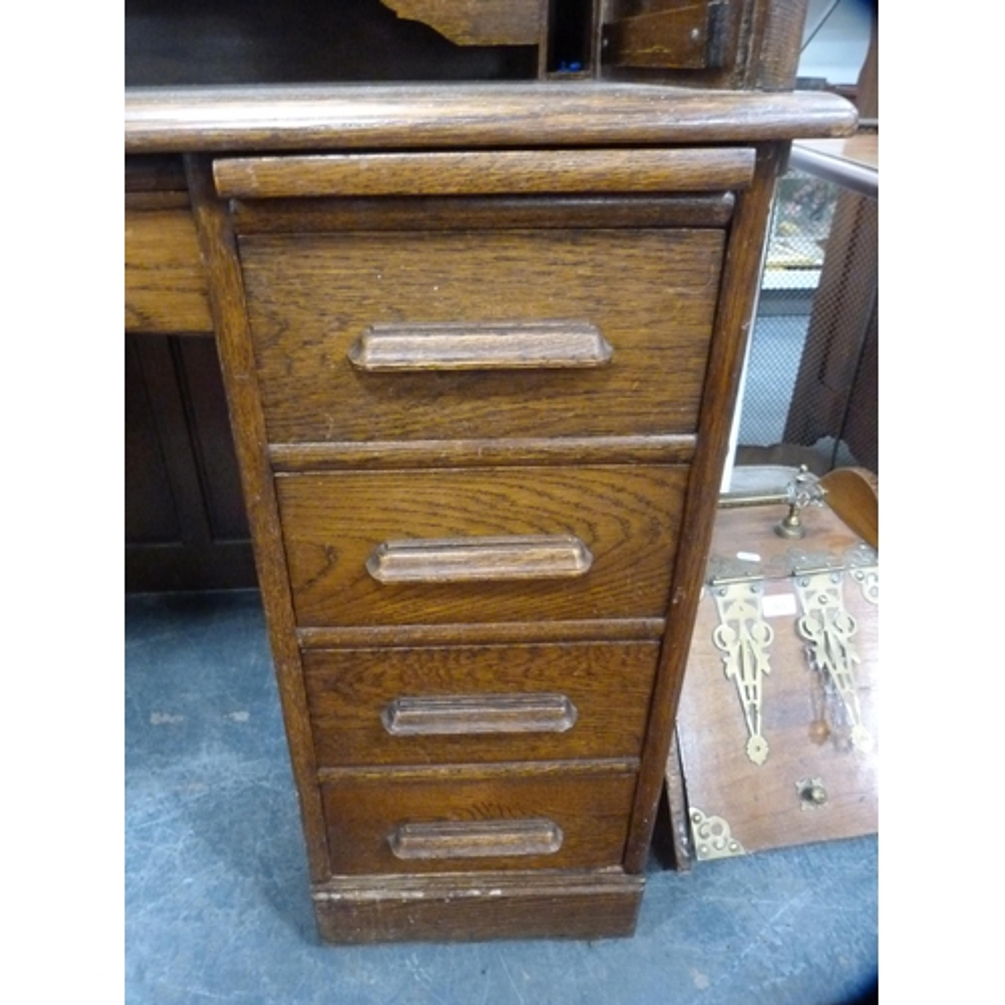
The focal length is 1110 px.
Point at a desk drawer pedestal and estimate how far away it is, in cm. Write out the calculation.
Location: (483, 503)
Opposite edges: (471, 937), (489, 153)
Apparent span = √((489 - 471)² + (937 - 153)²) = 784 px
Real span ≈ 59.0 cm
Depth = focal length · real span / apparent span = 1110 · 59.0 / 784 = 83.5 cm
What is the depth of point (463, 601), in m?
0.892
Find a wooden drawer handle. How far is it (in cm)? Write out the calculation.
Location: (481, 346)
Opposite edges: (350, 350), (610, 346)
Apparent span = √((610 - 350)² + (350 - 346)²) = 260 px
Real span ≈ 17.9 cm
Depth = focal length · real span / apparent span = 1110 · 17.9 / 260 = 76.4 cm
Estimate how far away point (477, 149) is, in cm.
70.9
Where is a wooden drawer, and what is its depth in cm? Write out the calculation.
Location: (483, 310)
Opposite edges: (254, 338), (708, 326)
Apparent span = √((708 - 254)² + (338 - 326)²) = 454 px
Real span ≈ 31.4 cm
Depth = focal length · real span / apparent span = 1110 · 31.4 / 454 = 76.8 cm
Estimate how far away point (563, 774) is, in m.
1.017
